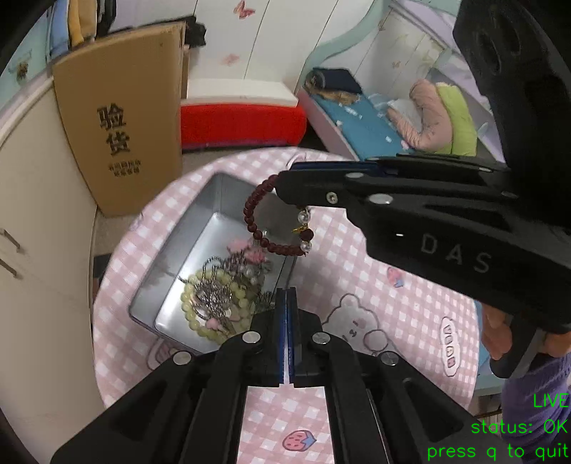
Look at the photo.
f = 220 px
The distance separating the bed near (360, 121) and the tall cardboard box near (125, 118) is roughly 1214 mm.
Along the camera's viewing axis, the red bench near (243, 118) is 1077 mm out.
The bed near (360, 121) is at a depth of 1144 mm.
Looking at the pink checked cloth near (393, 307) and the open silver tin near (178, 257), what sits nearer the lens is the open silver tin.
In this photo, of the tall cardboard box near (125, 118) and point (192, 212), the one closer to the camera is point (192, 212).
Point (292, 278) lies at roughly 231 mm from the camera.
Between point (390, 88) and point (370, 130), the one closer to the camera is point (370, 130).
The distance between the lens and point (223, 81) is 1061 mm.
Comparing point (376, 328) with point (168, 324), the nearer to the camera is point (168, 324).
